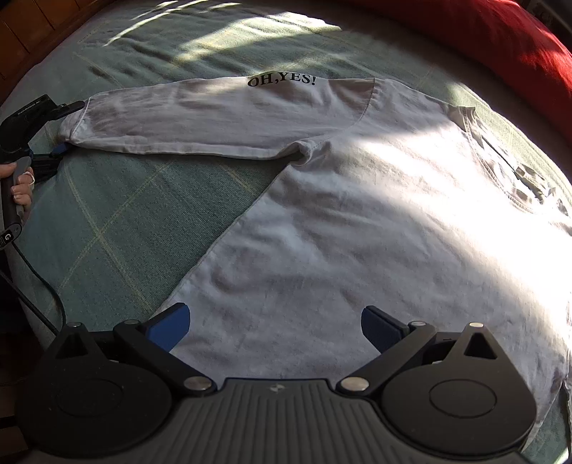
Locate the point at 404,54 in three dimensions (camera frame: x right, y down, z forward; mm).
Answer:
(208, -312, 314)

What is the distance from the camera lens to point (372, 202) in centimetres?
23.7

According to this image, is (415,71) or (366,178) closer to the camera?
(366,178)

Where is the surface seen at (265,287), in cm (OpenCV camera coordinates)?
(-1.0, 3.6, 22.5)

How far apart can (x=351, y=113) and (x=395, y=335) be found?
0.264 meters

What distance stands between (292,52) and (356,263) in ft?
1.065

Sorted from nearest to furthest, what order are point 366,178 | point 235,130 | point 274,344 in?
point 274,344
point 366,178
point 235,130

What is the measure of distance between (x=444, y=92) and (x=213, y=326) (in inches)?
16.83

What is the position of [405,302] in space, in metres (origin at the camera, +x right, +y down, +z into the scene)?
(0.113, 0.049, 0.209)

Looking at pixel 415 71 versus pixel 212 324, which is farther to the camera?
pixel 415 71

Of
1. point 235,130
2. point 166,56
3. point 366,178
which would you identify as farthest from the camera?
point 166,56

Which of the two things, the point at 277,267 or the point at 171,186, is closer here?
the point at 277,267

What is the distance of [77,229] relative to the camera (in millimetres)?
258

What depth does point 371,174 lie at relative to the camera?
24.8 cm

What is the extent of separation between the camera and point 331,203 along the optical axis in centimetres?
23.8

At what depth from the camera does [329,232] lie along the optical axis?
0.766ft

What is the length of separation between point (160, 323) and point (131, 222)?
0.198 meters

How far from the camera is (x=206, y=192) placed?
0.845ft

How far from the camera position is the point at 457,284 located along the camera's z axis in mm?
208

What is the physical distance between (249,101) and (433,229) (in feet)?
0.833

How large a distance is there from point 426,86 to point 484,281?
0.911ft

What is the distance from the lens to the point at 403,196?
239 mm

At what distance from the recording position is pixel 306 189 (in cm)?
24.1
